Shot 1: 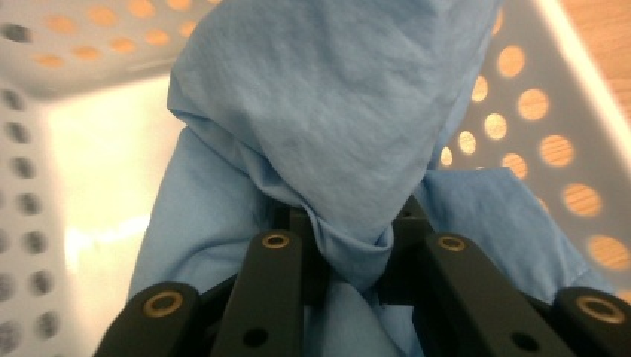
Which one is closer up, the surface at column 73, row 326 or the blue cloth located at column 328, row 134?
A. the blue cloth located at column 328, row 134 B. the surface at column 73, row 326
A
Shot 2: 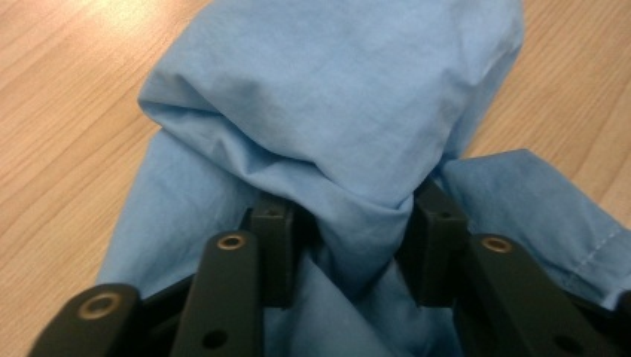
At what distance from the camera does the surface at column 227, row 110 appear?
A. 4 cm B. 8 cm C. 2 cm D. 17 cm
B
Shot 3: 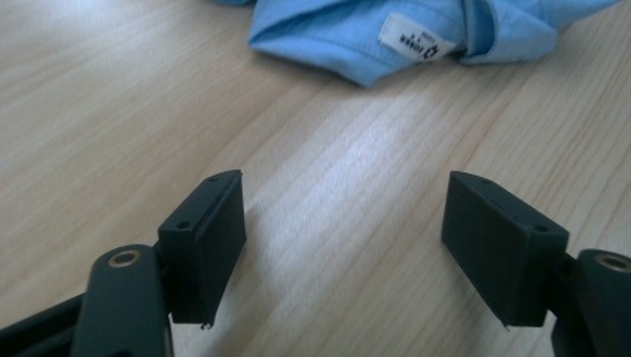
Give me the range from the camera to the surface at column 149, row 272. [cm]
6 cm
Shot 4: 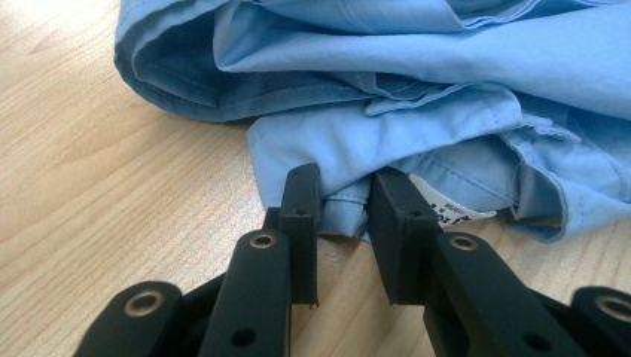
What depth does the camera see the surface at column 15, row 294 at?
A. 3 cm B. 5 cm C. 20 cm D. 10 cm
D
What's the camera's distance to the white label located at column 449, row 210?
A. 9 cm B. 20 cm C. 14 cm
A
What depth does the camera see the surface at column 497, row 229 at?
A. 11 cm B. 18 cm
A
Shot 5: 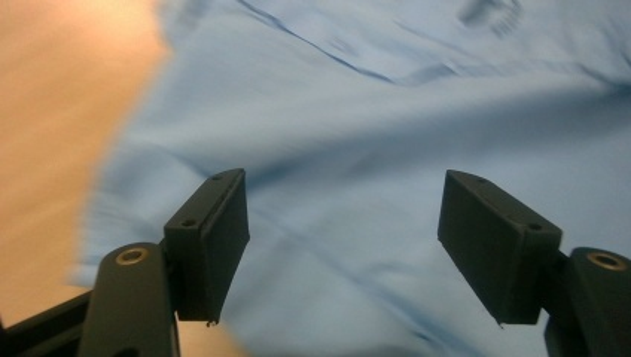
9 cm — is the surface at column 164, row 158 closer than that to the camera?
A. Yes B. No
B
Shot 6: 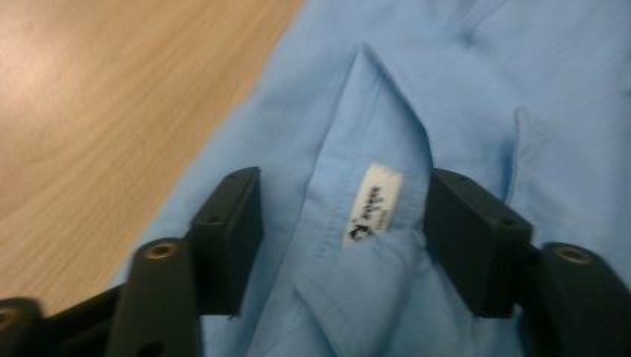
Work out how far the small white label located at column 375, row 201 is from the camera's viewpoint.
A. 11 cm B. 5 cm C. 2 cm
A
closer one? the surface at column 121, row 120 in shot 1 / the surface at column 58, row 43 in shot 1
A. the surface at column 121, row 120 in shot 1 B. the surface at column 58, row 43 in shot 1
B
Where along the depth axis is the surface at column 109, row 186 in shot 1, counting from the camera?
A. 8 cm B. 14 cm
B
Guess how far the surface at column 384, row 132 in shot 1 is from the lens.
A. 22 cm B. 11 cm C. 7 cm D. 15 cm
C
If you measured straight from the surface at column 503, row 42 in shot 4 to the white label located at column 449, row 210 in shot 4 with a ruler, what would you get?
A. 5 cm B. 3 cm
A
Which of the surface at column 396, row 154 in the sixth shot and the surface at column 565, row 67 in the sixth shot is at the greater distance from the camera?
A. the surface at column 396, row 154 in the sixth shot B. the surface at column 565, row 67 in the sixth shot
B
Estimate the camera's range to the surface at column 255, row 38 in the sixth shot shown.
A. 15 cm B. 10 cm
A
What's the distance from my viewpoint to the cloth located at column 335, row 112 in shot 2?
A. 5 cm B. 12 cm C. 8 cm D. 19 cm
C
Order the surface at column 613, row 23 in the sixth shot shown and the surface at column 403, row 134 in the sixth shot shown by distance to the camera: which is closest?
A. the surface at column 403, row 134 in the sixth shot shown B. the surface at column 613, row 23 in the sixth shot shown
A
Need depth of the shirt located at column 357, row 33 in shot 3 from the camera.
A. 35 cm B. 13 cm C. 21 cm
B
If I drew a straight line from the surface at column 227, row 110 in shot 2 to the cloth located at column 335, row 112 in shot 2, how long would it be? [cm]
3 cm
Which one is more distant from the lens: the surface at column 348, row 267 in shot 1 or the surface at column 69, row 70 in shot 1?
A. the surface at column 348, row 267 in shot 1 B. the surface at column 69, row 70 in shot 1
B
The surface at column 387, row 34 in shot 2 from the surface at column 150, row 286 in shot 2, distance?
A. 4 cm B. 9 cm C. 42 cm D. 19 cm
B
